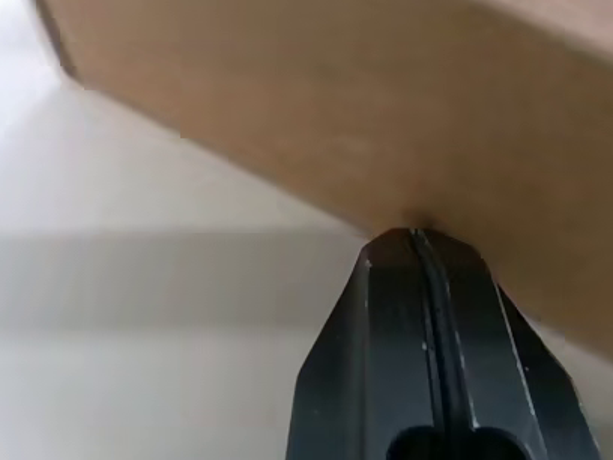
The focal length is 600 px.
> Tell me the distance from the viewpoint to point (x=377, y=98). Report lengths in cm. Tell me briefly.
It's about 7.5 cm away.
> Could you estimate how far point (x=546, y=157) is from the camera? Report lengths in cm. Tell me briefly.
I'd say 6.7 cm.
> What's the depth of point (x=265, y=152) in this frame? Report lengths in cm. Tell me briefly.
About 10.3 cm.
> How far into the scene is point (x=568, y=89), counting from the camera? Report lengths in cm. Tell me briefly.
Roughly 5.9 cm.
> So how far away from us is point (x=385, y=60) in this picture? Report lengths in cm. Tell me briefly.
That's 7.0 cm.
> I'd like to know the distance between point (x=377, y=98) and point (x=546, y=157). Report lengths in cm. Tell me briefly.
Straight line: 2.2 cm.
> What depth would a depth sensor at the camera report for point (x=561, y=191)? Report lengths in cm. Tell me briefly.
I'd say 7.0 cm.
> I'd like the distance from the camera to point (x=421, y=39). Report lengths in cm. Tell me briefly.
About 6.6 cm.
